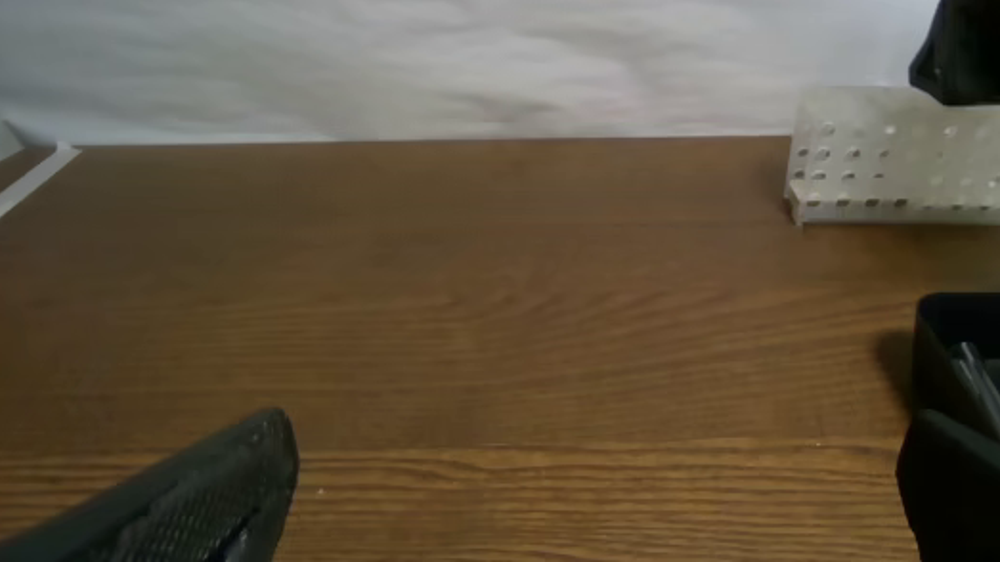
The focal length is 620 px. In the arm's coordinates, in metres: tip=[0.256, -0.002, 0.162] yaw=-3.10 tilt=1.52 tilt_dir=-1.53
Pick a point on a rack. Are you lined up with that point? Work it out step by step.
Rack: at (918, 161)
Going straight down, the gripper lands: below the image
Offset right in the image ≈ 0.228 m
Offset up in the image ≈ 0.355 m
Image right, in the arm's axes = (cos(yaw), sin(yaw)) = (cos(-3.10), sin(-3.10)) = (-0.999, -0.042)
Image up, in the arm's axes = (-sin(yaw), cos(yaw)) = (0.042, -0.999)
Move = offset right × image right + offset up × image up = 0.228 × (-0.999, -0.042) + 0.355 × (0.042, -0.999) = (-0.213, -0.364) m
New position = tip + move = (0.256, -0.002) + (-0.213, -0.364) = (0.043, -0.366) m
Distance to move = √((-0.213)² + (-0.364)²) = 0.422 m
Lined up (within 0.02 m)? 0.422 ≥ 0.02, so no
